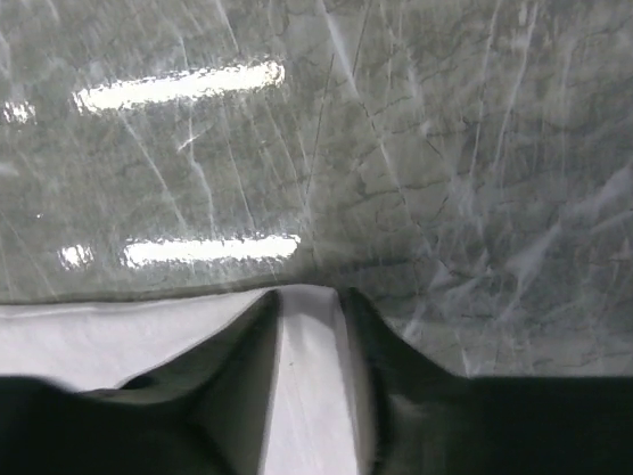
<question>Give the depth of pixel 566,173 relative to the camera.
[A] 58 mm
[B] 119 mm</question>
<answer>B</answer>
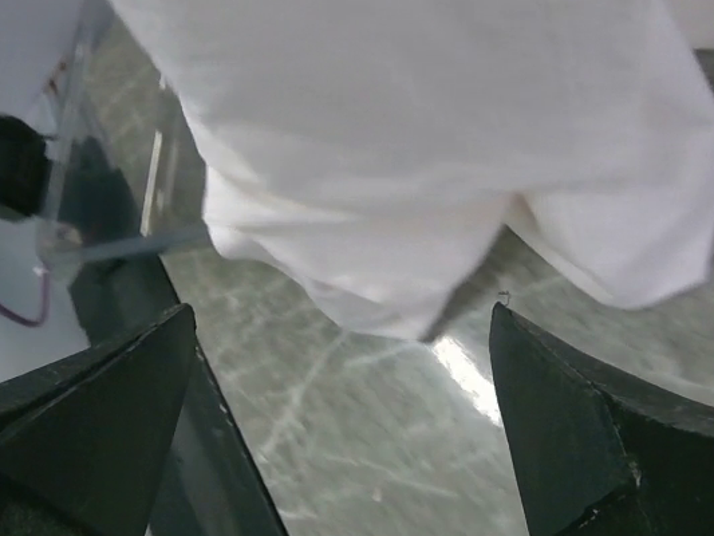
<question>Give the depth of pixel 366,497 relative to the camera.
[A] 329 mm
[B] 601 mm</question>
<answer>A</answer>
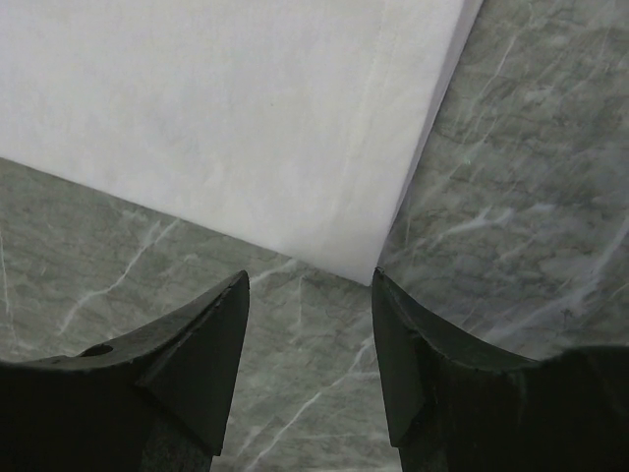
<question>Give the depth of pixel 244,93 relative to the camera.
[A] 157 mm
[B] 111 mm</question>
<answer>A</answer>
